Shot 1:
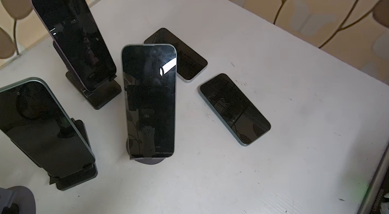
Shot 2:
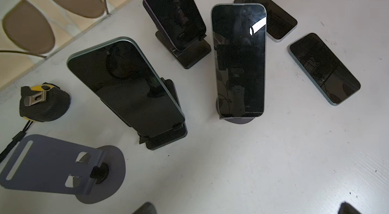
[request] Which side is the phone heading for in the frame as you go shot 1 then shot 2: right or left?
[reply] right
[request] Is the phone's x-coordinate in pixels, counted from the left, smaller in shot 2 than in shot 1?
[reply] no
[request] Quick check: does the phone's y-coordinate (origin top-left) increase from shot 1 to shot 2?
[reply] no
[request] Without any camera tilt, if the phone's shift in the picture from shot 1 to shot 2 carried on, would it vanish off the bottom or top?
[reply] top
